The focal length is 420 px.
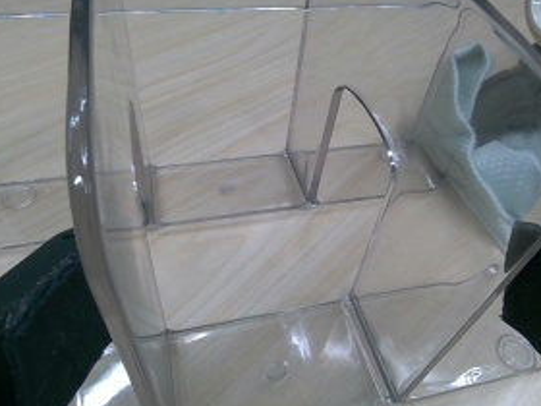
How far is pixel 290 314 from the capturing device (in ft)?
0.585

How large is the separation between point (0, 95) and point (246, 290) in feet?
0.684

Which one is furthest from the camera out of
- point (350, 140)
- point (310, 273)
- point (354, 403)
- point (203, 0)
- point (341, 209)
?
point (203, 0)

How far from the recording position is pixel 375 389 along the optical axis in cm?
15.9

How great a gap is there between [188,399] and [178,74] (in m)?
0.219

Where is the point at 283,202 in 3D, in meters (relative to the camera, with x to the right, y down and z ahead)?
(0.007, 0.000, 0.221)

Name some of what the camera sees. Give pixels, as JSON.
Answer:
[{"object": "wall", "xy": [128, 267]}, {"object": "cloth", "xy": [493, 159]}]

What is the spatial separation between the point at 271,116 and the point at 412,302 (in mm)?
145

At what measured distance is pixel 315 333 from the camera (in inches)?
6.82

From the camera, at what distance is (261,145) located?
9.85 inches

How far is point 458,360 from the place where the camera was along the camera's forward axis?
169 mm

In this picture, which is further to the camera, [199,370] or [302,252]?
[302,252]

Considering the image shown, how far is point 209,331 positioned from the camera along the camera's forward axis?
0.560 feet

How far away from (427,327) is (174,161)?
0.155 metres

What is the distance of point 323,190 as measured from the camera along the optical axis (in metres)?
0.229

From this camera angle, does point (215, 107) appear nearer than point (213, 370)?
No

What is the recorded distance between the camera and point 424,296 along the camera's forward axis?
18.7cm

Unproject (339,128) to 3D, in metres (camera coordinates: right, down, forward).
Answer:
(0.044, -0.047, 0.268)
